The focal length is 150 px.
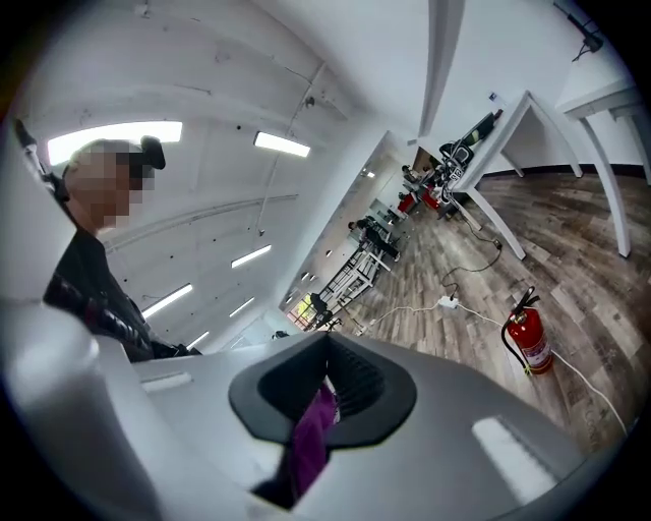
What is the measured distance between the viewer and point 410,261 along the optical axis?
2.912 metres

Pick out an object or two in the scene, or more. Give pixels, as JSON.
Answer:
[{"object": "red fire extinguisher", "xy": [528, 341]}]

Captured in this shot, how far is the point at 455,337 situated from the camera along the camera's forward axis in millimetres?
866

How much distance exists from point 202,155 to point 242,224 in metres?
2.132

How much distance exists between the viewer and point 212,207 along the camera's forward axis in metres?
2.337

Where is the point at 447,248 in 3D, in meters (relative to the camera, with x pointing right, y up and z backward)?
(1.656, 0.135, -1.876)

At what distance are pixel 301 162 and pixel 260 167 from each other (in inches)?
43.93

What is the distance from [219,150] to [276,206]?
2.231 metres

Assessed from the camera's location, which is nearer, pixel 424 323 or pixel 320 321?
pixel 424 323

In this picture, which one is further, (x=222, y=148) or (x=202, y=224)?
(x=202, y=224)

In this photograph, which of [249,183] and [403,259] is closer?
[249,183]

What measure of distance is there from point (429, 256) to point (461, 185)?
1.756 metres

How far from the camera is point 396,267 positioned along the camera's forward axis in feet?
11.476

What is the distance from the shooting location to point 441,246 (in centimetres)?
207.3

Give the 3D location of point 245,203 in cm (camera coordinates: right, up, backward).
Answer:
(-177.0, 116.9, -292.7)

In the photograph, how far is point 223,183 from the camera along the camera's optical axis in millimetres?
2202

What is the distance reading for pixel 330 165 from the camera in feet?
11.620

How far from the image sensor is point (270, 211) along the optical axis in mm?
3868
